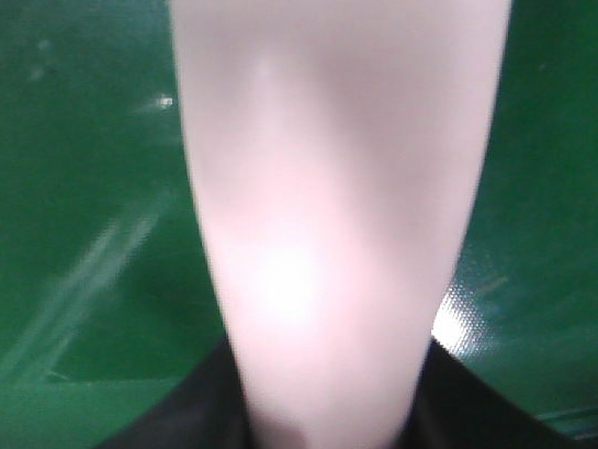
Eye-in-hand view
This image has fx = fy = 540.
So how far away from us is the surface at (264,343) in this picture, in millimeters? 83 millimeters
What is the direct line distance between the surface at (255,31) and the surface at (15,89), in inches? 3.5 inches
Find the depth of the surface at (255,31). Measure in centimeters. 6.3 centimeters
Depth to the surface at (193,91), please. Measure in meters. 0.074 meters
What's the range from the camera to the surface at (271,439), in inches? 3.4 inches
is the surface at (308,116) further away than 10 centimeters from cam No
